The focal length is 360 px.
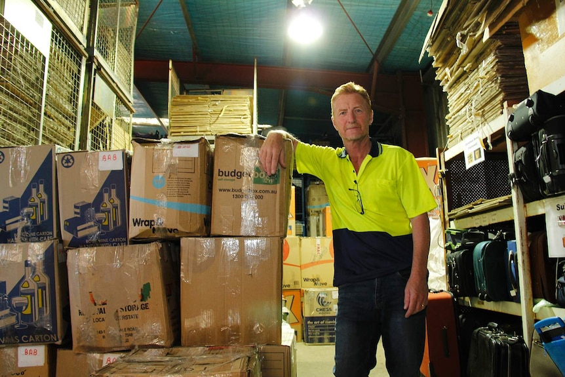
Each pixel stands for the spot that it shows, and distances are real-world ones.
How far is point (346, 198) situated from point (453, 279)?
6.06ft

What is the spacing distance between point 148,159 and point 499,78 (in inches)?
94.8

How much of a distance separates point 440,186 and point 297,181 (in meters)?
5.45

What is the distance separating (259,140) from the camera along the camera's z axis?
1.87 m

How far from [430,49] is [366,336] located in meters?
2.77

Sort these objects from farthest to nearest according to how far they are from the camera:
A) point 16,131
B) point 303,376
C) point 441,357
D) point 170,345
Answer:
point 303,376, point 441,357, point 16,131, point 170,345

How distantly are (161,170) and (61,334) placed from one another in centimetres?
96

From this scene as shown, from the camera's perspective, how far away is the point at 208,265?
1753 mm

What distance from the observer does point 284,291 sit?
557 cm

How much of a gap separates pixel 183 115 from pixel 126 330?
348 cm

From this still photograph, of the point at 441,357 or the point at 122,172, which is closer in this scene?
the point at 122,172

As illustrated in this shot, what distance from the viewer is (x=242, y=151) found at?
1.84m

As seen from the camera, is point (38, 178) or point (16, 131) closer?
point (38, 178)

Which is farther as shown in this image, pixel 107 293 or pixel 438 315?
pixel 438 315

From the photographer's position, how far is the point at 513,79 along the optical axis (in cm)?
255

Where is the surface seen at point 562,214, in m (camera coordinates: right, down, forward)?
(1.49, 0.14, 1.92)

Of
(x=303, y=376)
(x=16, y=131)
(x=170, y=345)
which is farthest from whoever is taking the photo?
(x=303, y=376)

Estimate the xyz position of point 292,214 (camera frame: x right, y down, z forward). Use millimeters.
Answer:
(172, 462, 6559)

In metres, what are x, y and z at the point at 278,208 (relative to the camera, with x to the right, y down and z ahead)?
(-0.02, 0.10, 1.80)

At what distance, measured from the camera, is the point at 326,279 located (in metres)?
5.68

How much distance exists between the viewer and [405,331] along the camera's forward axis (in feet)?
5.33

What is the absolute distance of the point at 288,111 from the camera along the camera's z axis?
7848mm

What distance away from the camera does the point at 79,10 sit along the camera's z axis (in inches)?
119
